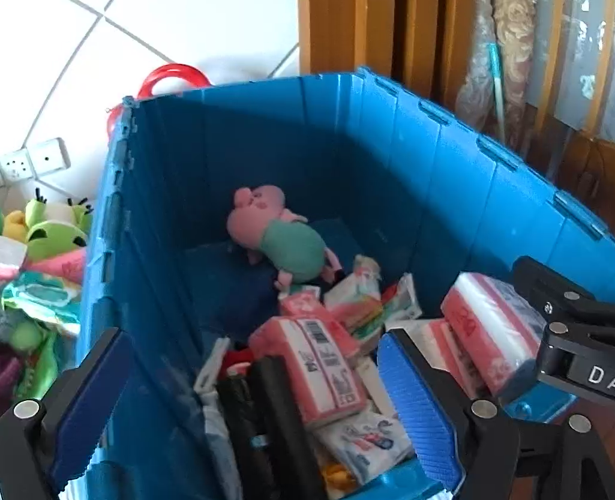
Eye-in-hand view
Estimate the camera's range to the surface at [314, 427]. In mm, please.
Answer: 325 mm
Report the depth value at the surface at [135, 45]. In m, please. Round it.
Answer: 0.66 m
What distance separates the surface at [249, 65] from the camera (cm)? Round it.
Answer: 81 cm
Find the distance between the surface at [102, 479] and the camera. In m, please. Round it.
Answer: 0.11 m
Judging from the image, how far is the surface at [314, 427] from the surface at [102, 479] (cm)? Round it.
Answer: 24 cm
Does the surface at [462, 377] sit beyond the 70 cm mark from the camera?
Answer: no
